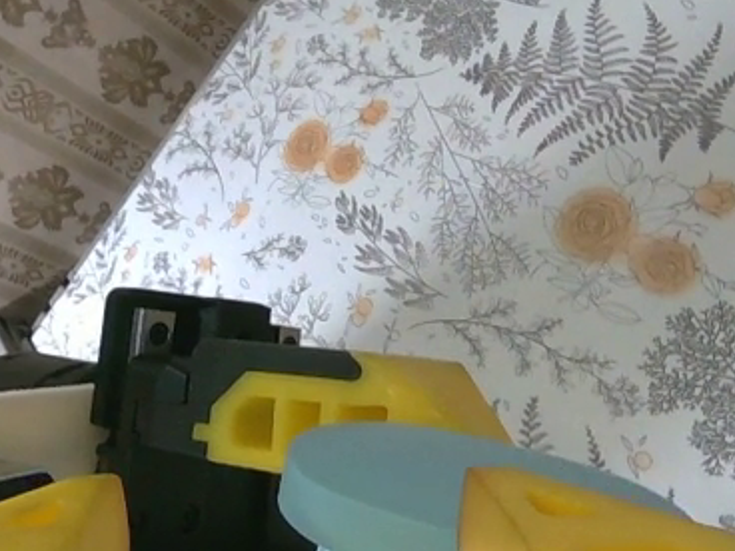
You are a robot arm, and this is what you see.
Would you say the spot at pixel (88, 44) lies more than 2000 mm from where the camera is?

no

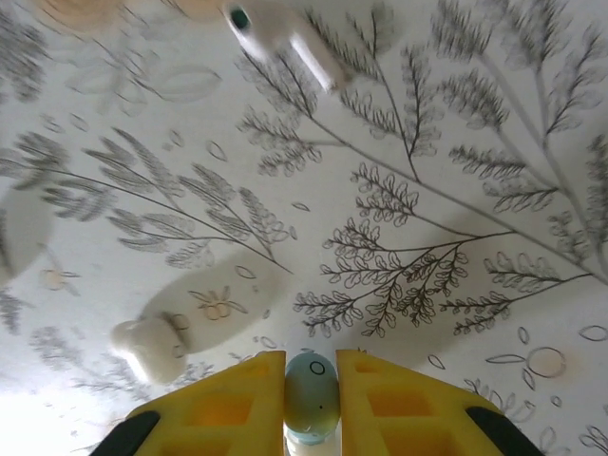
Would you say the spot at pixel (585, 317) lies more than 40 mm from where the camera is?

yes

